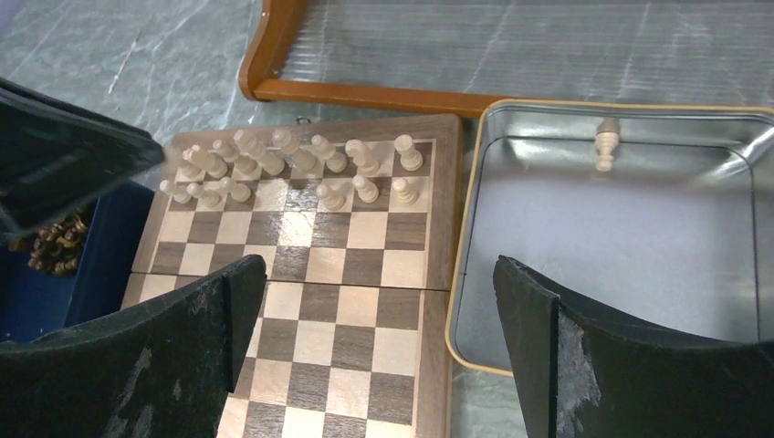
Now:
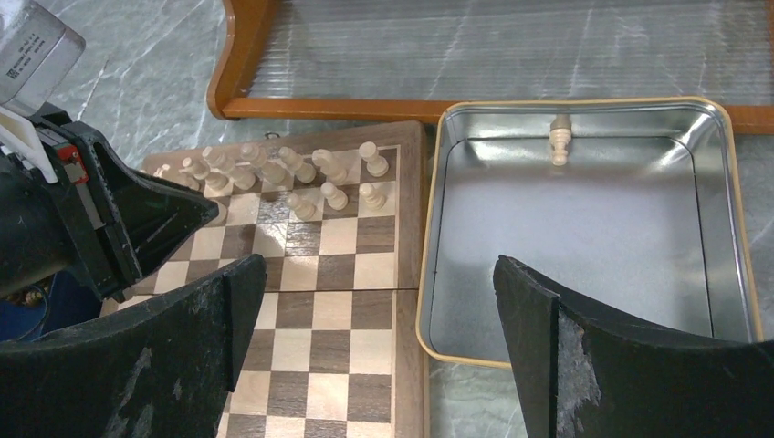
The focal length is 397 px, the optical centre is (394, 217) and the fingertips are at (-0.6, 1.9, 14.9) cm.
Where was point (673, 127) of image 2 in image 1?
[732, 138]
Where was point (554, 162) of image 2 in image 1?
[598, 167]
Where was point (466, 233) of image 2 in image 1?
[500, 234]
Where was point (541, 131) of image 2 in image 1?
[587, 134]
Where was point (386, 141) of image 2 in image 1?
[422, 134]
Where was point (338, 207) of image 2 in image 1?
[368, 200]
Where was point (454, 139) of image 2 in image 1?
[493, 136]
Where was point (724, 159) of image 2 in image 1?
out of view
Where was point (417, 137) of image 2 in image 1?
[454, 132]
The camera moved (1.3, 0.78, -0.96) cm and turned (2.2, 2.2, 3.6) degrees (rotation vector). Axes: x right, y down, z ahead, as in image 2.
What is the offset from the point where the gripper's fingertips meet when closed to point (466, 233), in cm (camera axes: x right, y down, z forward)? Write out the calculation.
In image 1: (500, 234)
Lens distortion: small
With the camera's turn undone = (500, 234) rotated by (-2.2, -2.2, -3.6) degrees = (485, 243)
Disparity in x = 485 - 466 = 19 px
Pixels from centre = 485 - 394 = 91 px
Depth = (focal length × move right - pixels from centre × move ahead) / disparity = (397 × 1.3 - 91 × (-0.96)) / 19 = (516.1 - (-87.36)) / 19 = 603.46 / 19 = 31.8 cm
Right of the camera = (x - centre x) × depth / focal length = (466 - 394) × 31.8 / 397 = 5.8 cm
Down from the camera = (y - centre y) × depth / focal length = (233 - 217) × 31.8 / 397 = 1.3 cm
From the fingertips = (right, down, depth) - fingertips = (5.8, 1.3, 31.8) - (-0.6, 1.9, 14.9) = (6.4, -0.6, 16.9) cm
Would closing now pinch that exact spot? no
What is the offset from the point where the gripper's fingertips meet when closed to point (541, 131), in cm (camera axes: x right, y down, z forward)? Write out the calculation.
In image 1: (587, 134)
Lens distortion: small
With the camera's turn undone = (587, 134) rotated by (-2.2, -2.2, -3.6) degrees = (562, 140)
Disparity in x = 562 - 541 = 21 px
Pixels from centre = 562 - 394 = 168 px
Depth = (focal length × move right - pixels from centre × move ahead) / disparity = (397 × 1.3 - 168 × (-0.96)) / 21 = (516.1 - (-161.28)) / 21 = 677.38 / 21 = 32.3 cm
Right of the camera = (x - centre x) × depth / focal length = (541 - 394) × 32.3 / 397 = 12.0 cm
Down from the camera = (y - centre y) × depth / focal length = (131 - 217) × 32.3 / 397 = -7.0 cm
From the fingertips = (right, down, depth) - fingertips = (12.0, -7.0, 32.3) - (-0.6, 1.9, 14.9) = (12.6, -8.9, 17.4) cm
Would closing now pinch that exact spot? no
